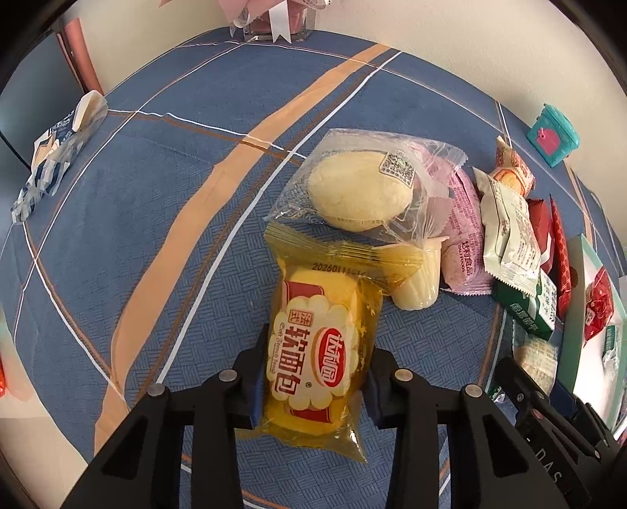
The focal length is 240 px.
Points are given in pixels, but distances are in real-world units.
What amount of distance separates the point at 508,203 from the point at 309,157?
13.2 cm

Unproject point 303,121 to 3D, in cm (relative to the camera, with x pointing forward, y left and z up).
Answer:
(18.2, 0.8, 12.9)

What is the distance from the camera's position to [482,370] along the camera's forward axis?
12.5cm

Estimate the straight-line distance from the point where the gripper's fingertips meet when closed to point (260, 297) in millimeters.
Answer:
35

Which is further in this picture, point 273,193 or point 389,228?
point 273,193

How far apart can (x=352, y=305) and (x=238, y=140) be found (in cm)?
16.4

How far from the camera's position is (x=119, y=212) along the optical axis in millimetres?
145

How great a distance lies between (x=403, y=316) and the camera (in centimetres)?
13.5

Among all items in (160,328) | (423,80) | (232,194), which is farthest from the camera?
(423,80)

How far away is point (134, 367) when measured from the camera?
0.112 metres

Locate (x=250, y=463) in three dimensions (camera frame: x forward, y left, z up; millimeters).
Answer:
(101, 35, -110)

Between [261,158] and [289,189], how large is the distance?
59mm

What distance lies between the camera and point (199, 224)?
145 mm

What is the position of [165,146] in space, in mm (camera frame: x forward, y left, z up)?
(168, 133, 111)

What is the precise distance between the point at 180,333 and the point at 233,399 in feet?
0.245

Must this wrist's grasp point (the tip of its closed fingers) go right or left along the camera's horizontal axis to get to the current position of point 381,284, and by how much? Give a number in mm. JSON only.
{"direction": "right", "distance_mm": 31}

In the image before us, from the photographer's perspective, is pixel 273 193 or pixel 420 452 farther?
pixel 273 193

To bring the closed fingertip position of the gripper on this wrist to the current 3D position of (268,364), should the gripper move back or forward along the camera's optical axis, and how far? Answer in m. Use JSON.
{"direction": "back", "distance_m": 0.048}

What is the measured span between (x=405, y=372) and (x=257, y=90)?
0.894 ft

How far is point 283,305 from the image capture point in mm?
88

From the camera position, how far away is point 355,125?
184 millimetres

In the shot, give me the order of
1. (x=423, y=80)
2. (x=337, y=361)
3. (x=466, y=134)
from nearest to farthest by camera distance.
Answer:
(x=337, y=361), (x=466, y=134), (x=423, y=80)

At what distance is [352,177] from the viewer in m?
0.096

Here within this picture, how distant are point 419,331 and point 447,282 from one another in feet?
0.111

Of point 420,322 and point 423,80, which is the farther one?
point 423,80

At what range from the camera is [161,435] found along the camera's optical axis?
45 millimetres

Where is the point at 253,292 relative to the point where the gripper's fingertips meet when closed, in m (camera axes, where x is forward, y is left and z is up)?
(0.003, 0.033, 0.022)
